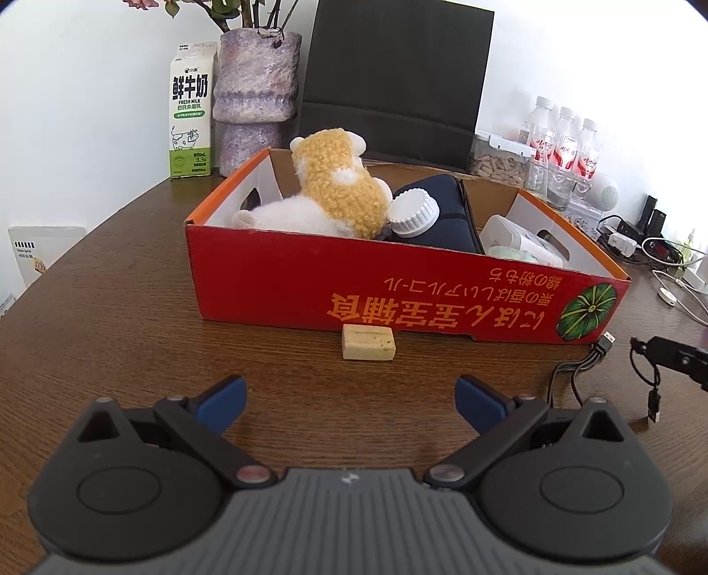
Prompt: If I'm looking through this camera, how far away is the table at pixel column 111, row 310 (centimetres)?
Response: The depth is 20.3 cm.

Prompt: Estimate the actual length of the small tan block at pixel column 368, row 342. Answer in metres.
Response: It comes to about 0.033 m.

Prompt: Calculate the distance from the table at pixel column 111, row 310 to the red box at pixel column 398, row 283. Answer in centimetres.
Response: Roughly 21.1 cm in a straight line.

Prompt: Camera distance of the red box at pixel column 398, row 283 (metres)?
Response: Estimated at 0.192 m.

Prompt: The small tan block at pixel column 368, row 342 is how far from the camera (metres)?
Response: Its depth is about 0.198 m.

